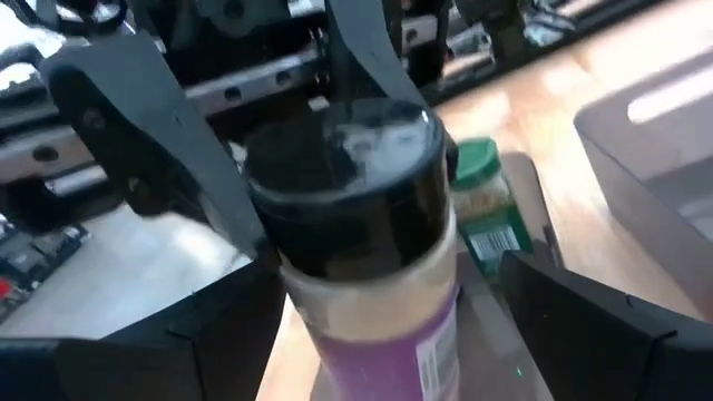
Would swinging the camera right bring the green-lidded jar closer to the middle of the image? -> yes
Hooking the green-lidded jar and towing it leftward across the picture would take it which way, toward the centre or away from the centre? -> toward the centre
